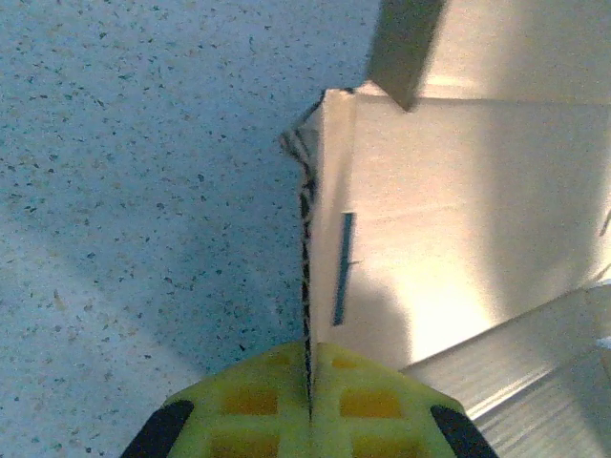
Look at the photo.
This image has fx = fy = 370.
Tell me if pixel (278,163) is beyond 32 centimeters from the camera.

no

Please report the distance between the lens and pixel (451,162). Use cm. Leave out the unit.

19.1

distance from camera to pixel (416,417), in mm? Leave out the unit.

59

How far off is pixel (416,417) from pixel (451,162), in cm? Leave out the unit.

15.7

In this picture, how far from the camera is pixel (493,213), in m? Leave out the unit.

0.219

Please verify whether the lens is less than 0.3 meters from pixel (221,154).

yes

